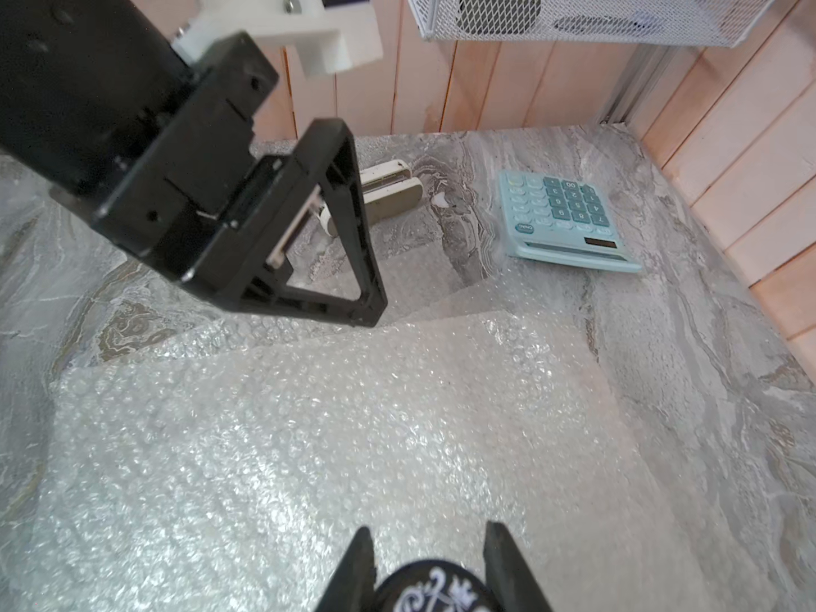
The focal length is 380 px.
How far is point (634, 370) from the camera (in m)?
0.335
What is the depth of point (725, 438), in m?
0.318
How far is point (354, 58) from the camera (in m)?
0.150
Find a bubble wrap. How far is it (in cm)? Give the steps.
Pixel: (225, 462)
Opposite edges: (43, 492), (659, 492)
Size in the image = 659 - 43 = 616 px
Actual size: about 41.2 cm
Depth = focal length * actual size / size in the image = 380 * 41.2 / 616 = 25.4 cm
